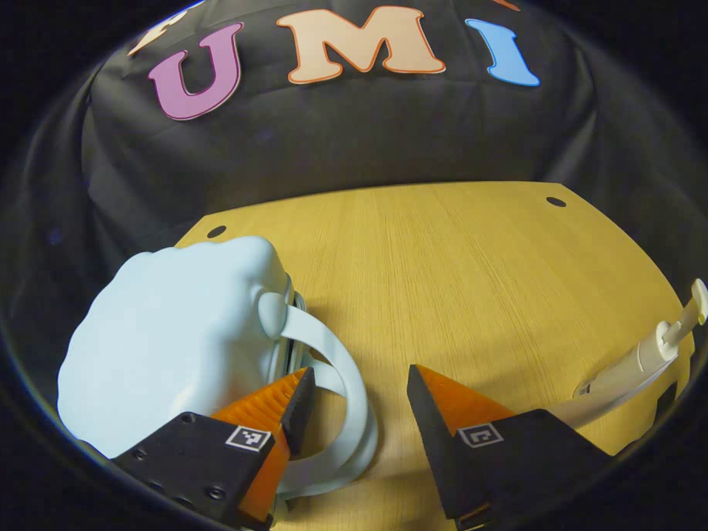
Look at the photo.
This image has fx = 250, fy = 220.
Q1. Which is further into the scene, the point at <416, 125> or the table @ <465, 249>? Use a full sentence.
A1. Comparing the table @ <465, 249> and the point at <416, 125>, the more distant object is the point at <416, 125>.

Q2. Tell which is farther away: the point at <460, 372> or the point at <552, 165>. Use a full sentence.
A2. Of the point at <460, 372> and the point at <552, 165>, the one with the larger depth is the point at <552, 165>.

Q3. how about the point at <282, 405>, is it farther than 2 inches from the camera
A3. yes

